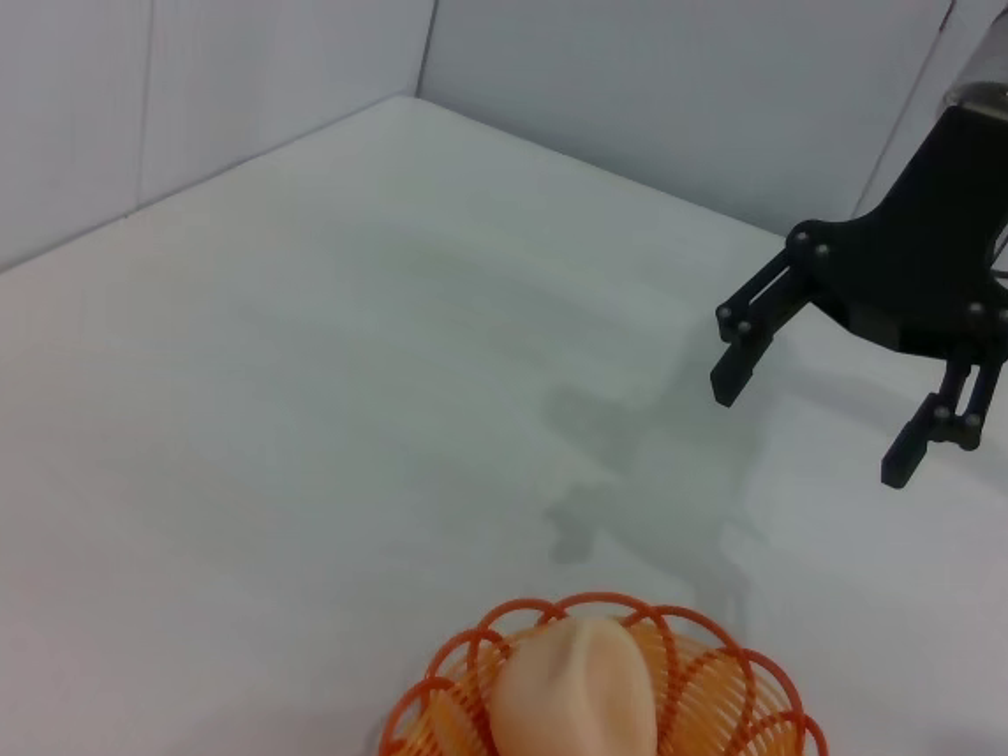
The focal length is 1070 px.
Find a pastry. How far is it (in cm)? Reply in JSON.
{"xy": [575, 711], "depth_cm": 32.8}
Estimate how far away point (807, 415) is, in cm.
64.2
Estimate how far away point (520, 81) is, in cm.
89.3
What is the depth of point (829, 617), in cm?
49.2
